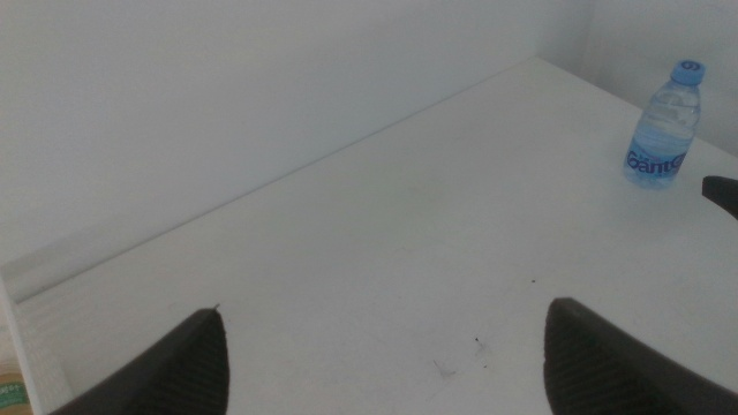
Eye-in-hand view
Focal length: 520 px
Operator: Report the longest visible dimension of the bottle @ (670, 119). Give it in centimetres. Tell me briefly.
Robot: The true length of the bottle @ (670, 119), not its pixel size, is 16 cm.
Operator: What's the z-distance of the bottle @ (670, 119) from the camera? Give it in centimetres. Tell me briefly.
Robot: The distance from the camera to the bottle @ (670, 119) is 59 cm.
